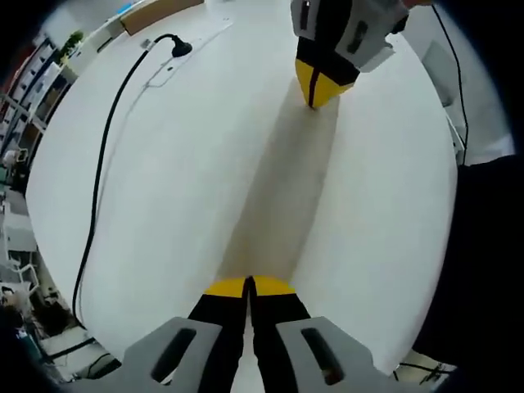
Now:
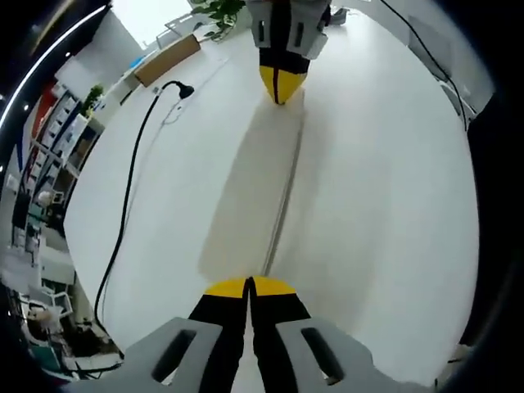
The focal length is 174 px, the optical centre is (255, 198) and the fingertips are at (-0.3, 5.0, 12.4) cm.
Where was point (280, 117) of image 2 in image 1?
[312, 121]
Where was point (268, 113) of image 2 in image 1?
[297, 113]
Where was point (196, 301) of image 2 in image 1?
[196, 301]
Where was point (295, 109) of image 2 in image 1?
[329, 116]
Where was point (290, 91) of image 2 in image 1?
[326, 98]
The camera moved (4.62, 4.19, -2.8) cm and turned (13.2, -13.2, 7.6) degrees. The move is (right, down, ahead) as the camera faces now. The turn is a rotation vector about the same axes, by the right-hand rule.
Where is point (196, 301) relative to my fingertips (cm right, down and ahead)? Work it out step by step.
Same point in image 1: (196, 301)
Lens distortion: too large to triangulate
Estimated depth ≈ 15.2 cm
Right of the camera ≈ -6.2 cm
Down from the camera ≈ 10.9 cm
From the fingertips = (right, down, depth) − fingertips = (-6.2, 10.9, 15.2) − (-0.3, 5.0, 12.4) = (-5.9, 5.9, 2.8) cm
Between the fingers? no
